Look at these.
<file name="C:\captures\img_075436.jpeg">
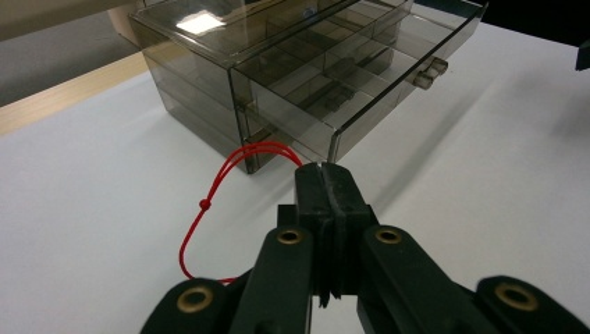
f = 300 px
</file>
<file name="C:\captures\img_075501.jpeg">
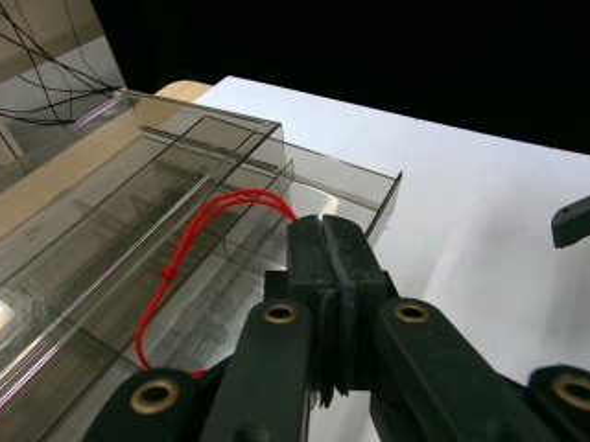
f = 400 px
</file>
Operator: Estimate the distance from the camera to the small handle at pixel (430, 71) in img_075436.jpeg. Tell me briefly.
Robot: Estimated at 21.9 cm.
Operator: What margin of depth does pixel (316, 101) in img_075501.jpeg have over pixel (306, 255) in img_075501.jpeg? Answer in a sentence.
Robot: It's 37.8 cm farther away.
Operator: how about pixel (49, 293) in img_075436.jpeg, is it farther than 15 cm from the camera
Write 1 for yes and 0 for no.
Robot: 1
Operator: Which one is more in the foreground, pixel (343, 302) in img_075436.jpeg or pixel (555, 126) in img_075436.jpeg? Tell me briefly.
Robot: Pixel (343, 302) in img_075436.jpeg.
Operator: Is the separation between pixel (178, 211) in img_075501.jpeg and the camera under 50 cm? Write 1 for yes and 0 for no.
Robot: 1
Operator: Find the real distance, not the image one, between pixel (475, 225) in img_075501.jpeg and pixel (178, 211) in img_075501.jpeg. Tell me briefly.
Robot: Around 23.6 cm, point to point.
